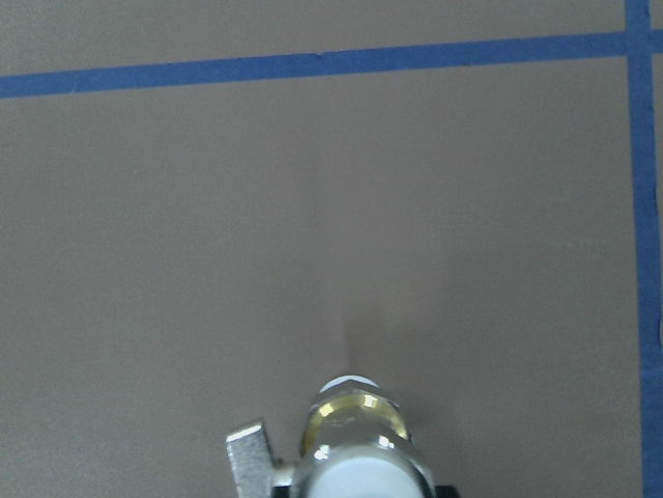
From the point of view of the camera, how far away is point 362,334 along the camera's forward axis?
0.734 feet

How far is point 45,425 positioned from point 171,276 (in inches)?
3.72

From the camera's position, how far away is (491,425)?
0.222 meters

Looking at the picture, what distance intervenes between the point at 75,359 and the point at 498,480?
0.200 m

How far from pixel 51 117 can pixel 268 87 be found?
102 mm

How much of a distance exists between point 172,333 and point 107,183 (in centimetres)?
7.4

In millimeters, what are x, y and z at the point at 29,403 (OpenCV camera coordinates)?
(-161, 71, 235)

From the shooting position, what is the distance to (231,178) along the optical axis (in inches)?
8.88

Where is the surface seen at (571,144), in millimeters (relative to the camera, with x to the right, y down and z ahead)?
(85, -45, 218)

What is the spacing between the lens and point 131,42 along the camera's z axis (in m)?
0.228

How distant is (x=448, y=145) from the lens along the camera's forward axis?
0.720 feet

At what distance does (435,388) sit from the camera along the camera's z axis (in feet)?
0.731

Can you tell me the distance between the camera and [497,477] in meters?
0.223

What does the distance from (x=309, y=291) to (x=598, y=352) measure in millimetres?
129

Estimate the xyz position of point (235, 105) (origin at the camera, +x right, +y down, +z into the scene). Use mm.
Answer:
(-61, -64, 224)

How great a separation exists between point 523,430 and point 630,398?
0.161 feet

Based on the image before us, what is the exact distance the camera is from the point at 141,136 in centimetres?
22.7

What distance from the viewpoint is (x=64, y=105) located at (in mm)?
229
